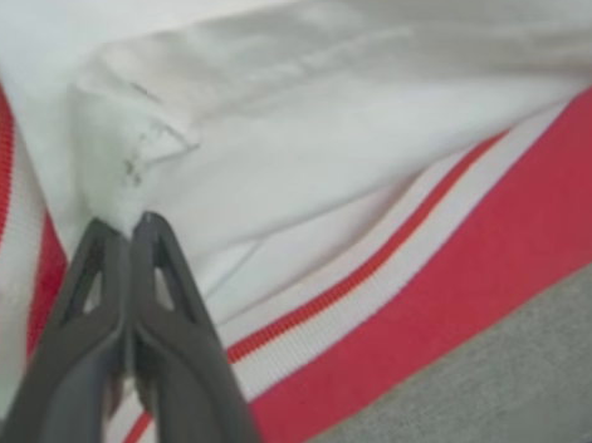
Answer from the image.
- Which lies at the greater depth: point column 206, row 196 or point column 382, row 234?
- Point column 382, row 234
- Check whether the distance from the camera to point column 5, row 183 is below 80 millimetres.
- No
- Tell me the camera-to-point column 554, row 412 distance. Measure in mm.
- 181 millimetres
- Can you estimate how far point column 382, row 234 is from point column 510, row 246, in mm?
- 42 millimetres
